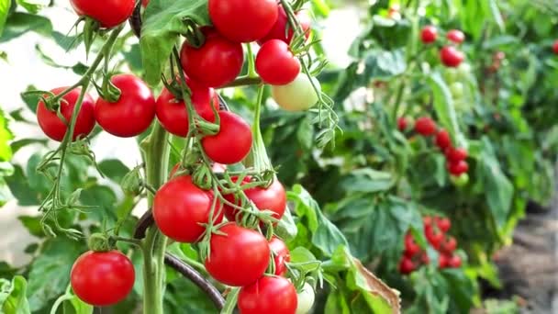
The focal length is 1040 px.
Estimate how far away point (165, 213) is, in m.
0.687
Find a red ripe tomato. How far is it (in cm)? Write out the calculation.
Pixel: (184, 209)
Edges: (165, 184), (201, 236)
Apparent size = sqrt((201 - 165)^2 + (236 - 184)^2) = 63 px
Real size ≈ 4.2 cm
Distance from the camera = focal length * real size / apparent size = 1040 * 4.2 / 63 = 69.3 cm
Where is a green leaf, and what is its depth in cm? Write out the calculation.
Pixel: (495, 184)
Edges: (483, 138), (504, 226)
Apparent size = sqrt((504 - 483)^2 + (226 - 138)^2) = 90 px
Real size ≈ 15.5 cm
Distance from the camera = focal length * real size / apparent size = 1040 * 15.5 / 90 = 179.1 cm
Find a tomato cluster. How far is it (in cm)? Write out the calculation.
Pixel: (440, 142)
Edges: (401, 117), (468, 169)
Apparent size = sqrt((468 - 401)^2 + (169 - 117)^2) = 85 px
Real size ≈ 13.9 cm
Distance from the camera = focal length * real size / apparent size = 1040 * 13.9 / 85 = 170.1 cm
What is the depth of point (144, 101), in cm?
70.2
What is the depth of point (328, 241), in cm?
98.8
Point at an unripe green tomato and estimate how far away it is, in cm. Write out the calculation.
Pixel: (296, 94)
Edges: (274, 99), (320, 88)
Apparent size = sqrt((320 - 274)^2 + (99 - 88)^2) = 47 px
Real size ≈ 3.3 cm
Distance from the camera = focal length * real size / apparent size = 1040 * 3.3 / 47 = 73.0 cm
